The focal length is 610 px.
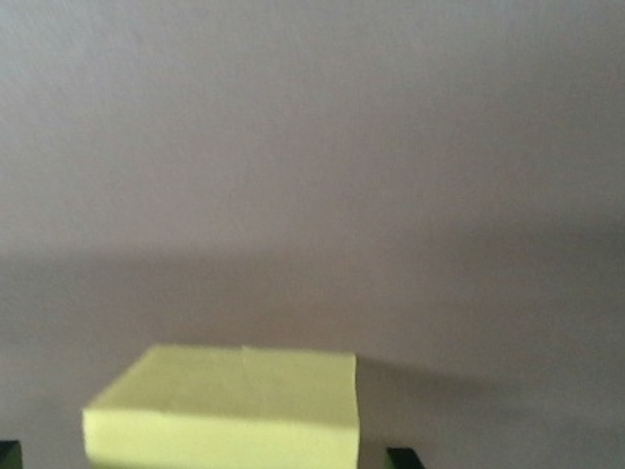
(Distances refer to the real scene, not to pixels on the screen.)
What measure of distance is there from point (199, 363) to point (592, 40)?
0.139 meters

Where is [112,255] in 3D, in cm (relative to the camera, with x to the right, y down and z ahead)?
(-6.4, 0.7, 18.9)

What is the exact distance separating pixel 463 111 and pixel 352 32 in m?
0.038

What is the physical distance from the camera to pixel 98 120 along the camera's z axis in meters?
0.182

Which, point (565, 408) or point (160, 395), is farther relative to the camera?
point (565, 408)

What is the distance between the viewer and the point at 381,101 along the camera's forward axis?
0.582 feet

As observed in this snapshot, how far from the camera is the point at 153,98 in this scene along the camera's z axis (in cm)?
18.0

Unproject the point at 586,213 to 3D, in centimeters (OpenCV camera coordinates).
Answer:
(7.6, -0.6, 18.1)

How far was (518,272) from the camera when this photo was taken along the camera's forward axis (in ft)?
0.606

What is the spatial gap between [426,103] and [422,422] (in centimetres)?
9.7

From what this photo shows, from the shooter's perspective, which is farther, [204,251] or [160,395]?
[204,251]

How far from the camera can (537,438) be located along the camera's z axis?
19.3 centimetres

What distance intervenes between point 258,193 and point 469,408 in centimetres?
9.2

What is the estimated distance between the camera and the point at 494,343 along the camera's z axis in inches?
7.42

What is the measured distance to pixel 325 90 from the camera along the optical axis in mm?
177

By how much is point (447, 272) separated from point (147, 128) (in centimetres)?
9.9

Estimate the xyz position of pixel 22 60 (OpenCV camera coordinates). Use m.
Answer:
(-0.089, -0.053, 0.179)

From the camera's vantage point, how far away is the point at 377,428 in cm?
19.5

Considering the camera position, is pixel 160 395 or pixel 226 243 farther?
pixel 226 243

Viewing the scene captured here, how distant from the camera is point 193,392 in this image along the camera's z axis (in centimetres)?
15.0

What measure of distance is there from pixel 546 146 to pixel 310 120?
66mm
